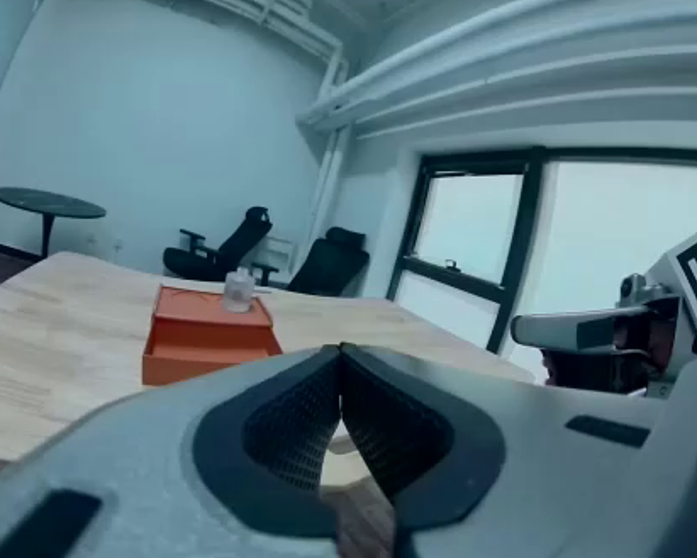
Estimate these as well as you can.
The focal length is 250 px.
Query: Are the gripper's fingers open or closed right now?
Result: The gripper is closed, with its fingertips touching.
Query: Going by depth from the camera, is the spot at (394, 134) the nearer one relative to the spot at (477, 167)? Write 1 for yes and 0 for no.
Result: 0
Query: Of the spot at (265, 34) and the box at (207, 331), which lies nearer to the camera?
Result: The box at (207, 331)
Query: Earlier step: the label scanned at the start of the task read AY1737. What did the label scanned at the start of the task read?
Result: The label read AY1737.
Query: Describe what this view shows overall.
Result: A gripper is held in front of a light wooden table with an orange box and a small clear container on it. Behind the table are two black office chairs, a small round table, and dark-framed windows. Pipes run along the upper part of the pale walls, and part of another robotic device shows at the right.
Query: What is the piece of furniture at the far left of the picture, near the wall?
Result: A small round dark table
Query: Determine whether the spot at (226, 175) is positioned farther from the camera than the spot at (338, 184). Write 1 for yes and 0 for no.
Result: 0
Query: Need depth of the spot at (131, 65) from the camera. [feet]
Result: 4.0 ft
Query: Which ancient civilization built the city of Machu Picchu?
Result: Machu Picchu was built by the Inca civilization.
